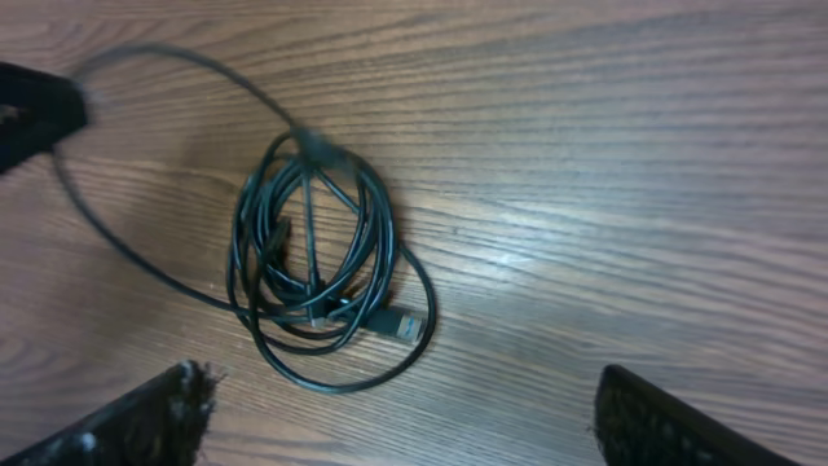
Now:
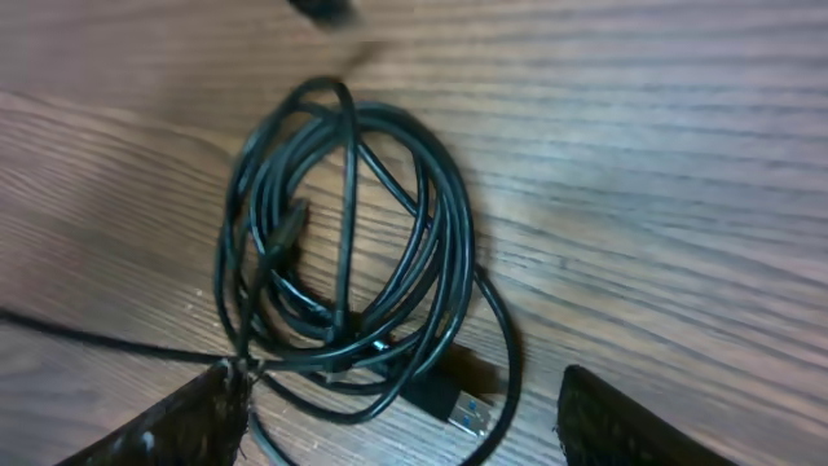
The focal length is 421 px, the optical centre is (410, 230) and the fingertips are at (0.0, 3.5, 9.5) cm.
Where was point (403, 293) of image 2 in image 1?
[354, 261]
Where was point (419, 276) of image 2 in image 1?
[364, 249]
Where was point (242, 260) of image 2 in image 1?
[245, 257]
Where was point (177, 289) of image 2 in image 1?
[195, 286]
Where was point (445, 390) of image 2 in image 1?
[390, 317]
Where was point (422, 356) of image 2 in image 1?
[368, 298]
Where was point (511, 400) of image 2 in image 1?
[431, 323]
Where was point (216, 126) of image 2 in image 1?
[223, 166]
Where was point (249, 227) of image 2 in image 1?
[249, 238]
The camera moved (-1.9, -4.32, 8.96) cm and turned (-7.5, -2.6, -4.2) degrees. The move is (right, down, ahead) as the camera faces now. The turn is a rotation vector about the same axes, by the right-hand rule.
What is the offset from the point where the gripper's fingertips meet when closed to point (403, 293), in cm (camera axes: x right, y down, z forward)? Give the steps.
In image 1: (354, 261)
Lens distortion: small
Corrected for the turn = (354, 261) rotated by (7.5, 2.6, 4.2) degrees = (373, 202)
Shift in y = 202 − 293 = -91 px
Pixels from centre = 202 − 230 = -28 px
Depth = (focal length × move down − pixels from centre × move ahead) ÷ shift = (421 × (-4.32) − (-28) × 8.96) ÷ (-91) = (-1818.72 − (-250.88)) ÷ (-91) = -1567.84 ÷ (-91) = 17.2 cm
Right of the camera = (x − centre x) × depth ÷ focal length = (403 − 410) × 17.2 ÷ 421 = -0.3 cm
Down from the camera = (y − centre y) × depth ÷ focal length = (293 − 230) × 17.2 ÷ 421 = 2.6 cm
Offset = (right, down, depth) − fingertips = (-0.3, 2.6, 17.2) − (0.0, 3.5, 9.5) = (-0.3, -0.9, 7.7) cm
If I closed now, would that point be between the fingertips? no
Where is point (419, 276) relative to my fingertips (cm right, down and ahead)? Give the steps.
In image 1: (364, 249)
Lens distortion: small
Corrected for the turn = (364, 249) rotated by (7.5, 2.6, 4.2) degrees = (384, 191)
Shift in y = 191 − 276 = -85 px
Pixels from centre = 191 − 230 = -39 px
Depth = (focal length × move down − pixels from centre × move ahead) ÷ shift = (421 × (-4.32) − (-39) × 8.96) ÷ (-85) = (-1818.72 − (-349.44)) ÷ (-85) = -1469.28 ÷ (-85) = 17.3 cm
Right of the camera = (x − centre x) × depth ÷ focal length = (419 − 410) × 17.3 ÷ 421 = 0.4 cm
Down from the camera = (y − centre y) × depth ÷ focal length = (276 − 230) × 17.3 ÷ 421 = 1.9 cm
Offset = (right, down, depth) − fingertips = (0.4, 1.9, 17.3) − (0.0, 3.5, 9.5) = (0.4, -1.6, 7.8) cm
If I closed now, would that point be between the fingertips? no
